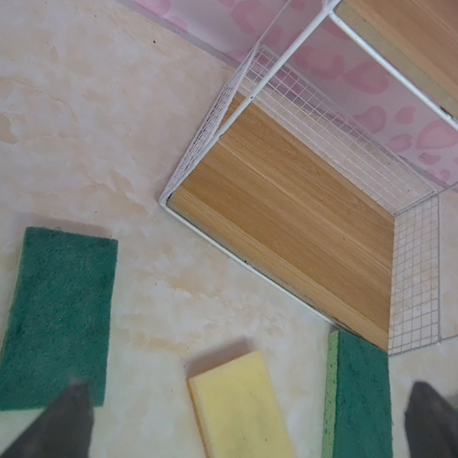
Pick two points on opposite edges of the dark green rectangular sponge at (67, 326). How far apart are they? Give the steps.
Actual span ≈ 6.7 cm
Edge pixels: (9, 317), (109, 334)
Span in pixels = √((109 - 9)² + (334 - 317)²) = 101 px
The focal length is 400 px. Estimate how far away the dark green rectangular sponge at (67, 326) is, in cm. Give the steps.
Distance = focal length × actual span / span in pixels = 400 × 6.7 / 101 = 26.5 cm
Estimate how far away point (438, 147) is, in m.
0.699
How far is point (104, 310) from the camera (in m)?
0.303
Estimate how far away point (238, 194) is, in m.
0.436
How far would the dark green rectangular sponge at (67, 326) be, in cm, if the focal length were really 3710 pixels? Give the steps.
Distance = focal length × actual span / span in pixels = 3710 × 6.7 / 101 = 246.1 cm
